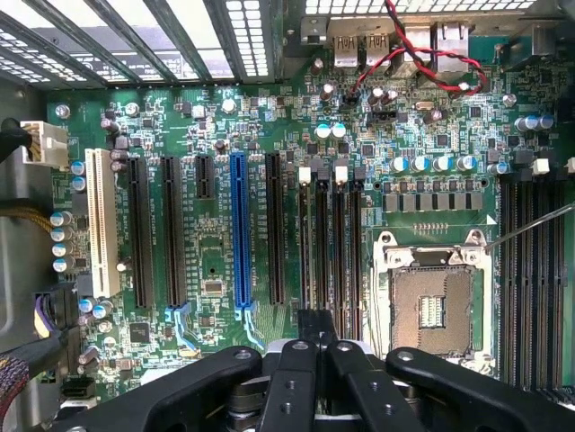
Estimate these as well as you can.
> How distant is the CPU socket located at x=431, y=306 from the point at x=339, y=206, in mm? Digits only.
86
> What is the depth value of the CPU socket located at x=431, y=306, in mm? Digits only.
219
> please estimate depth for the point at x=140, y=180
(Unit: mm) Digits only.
210
